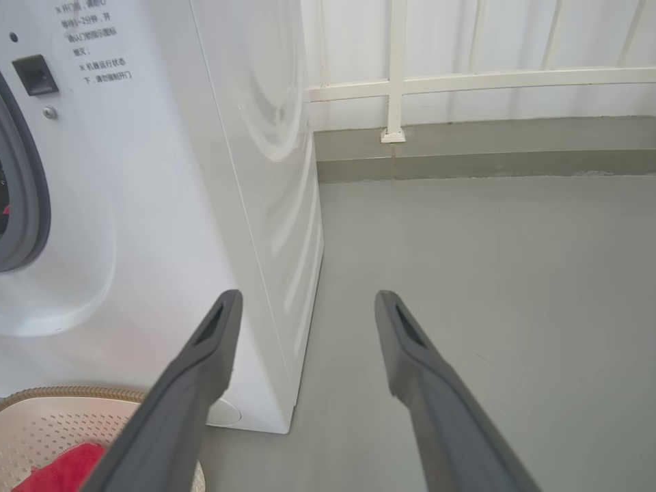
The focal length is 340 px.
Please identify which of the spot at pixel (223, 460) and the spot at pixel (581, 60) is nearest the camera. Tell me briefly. The nearer one is the spot at pixel (223, 460).
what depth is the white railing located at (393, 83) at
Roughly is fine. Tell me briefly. Maybe 41 in.
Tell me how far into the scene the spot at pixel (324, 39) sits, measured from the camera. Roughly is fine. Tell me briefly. That's 41 in.
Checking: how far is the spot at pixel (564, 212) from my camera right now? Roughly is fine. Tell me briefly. Maybe 34 in.
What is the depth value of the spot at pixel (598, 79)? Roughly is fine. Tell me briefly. It's roughly 39 in from the lens.
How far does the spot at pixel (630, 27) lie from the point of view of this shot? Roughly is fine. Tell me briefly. Maybe 37 in.
